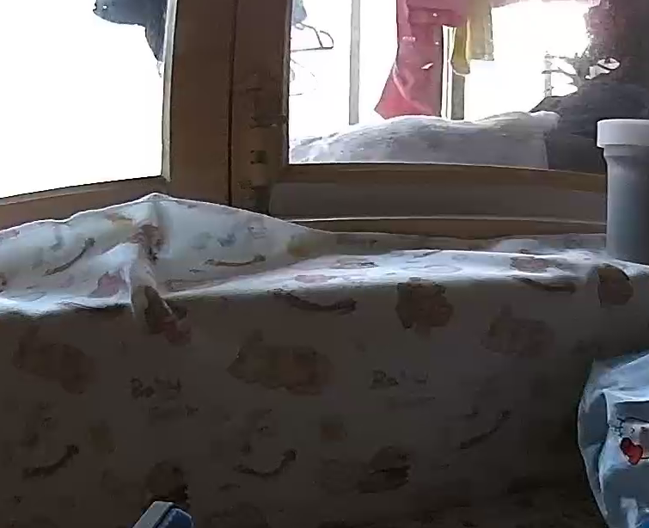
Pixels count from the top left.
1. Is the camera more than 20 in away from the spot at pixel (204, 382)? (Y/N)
N.
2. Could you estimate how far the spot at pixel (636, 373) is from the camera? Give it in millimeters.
The camera is 245 mm from the spot at pixel (636, 373).
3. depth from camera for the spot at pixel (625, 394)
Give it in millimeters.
It's roughly 232 mm from the lens.
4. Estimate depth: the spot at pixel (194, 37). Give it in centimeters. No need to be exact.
It's roughly 38 cm from the lens.
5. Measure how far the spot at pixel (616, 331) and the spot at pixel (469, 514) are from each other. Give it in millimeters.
roughly 151 mm
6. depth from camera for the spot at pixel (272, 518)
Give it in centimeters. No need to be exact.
Around 27 cm.
